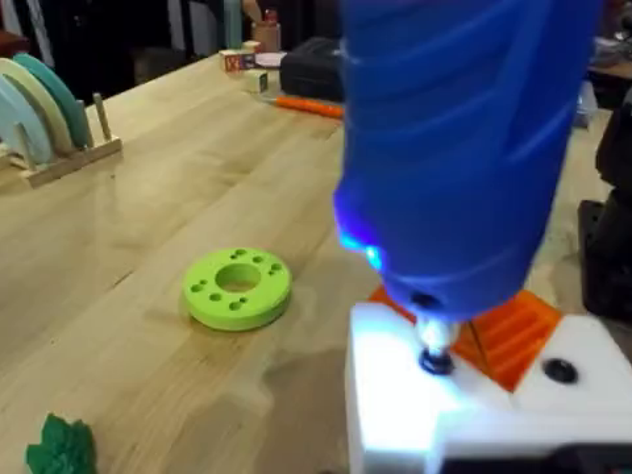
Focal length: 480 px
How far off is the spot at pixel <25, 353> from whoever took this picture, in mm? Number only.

354

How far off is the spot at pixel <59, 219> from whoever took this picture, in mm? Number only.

495

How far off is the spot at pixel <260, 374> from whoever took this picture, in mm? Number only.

346

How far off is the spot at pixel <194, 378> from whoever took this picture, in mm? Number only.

341

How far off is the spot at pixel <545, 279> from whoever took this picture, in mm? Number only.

447

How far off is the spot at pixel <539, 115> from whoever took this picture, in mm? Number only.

78

